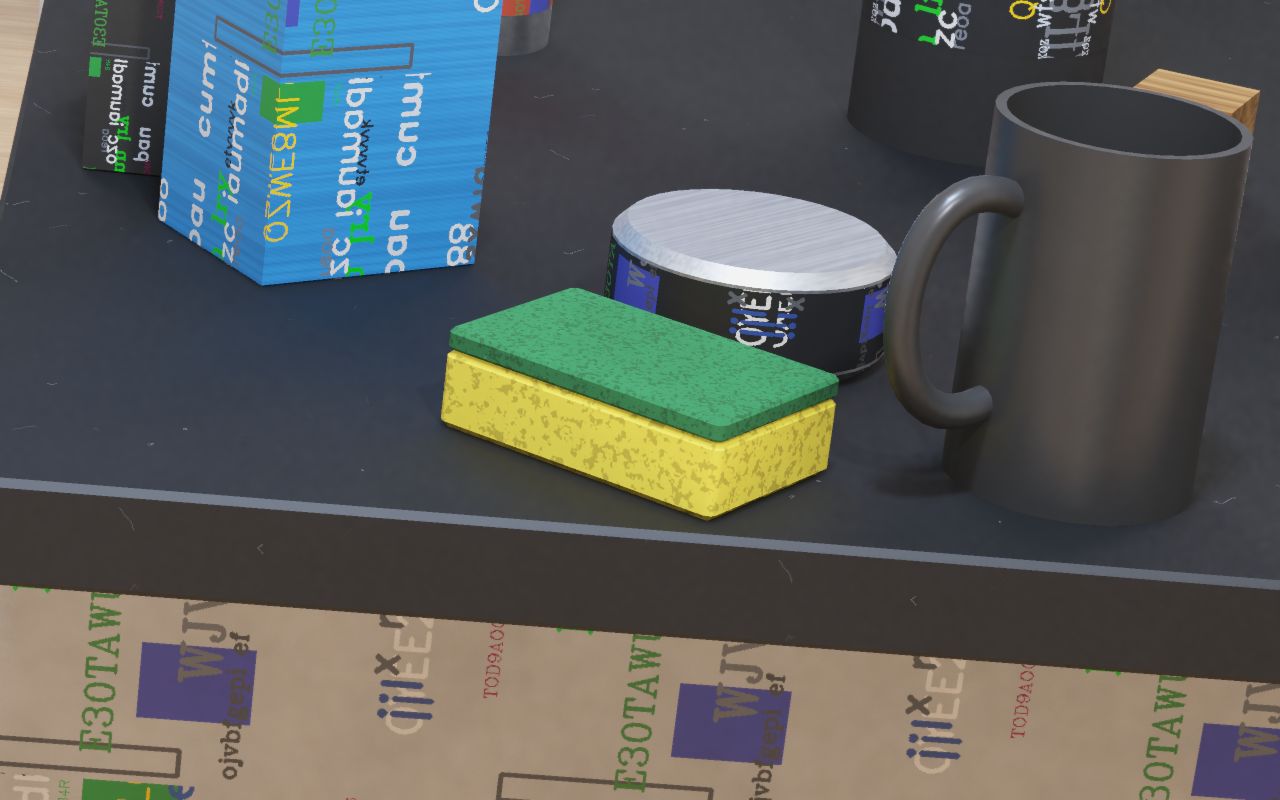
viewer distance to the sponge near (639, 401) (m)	1.122
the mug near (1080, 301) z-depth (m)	1.130
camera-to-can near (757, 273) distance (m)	1.213
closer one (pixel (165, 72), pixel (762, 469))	pixel (762, 469)
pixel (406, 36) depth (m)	1.254
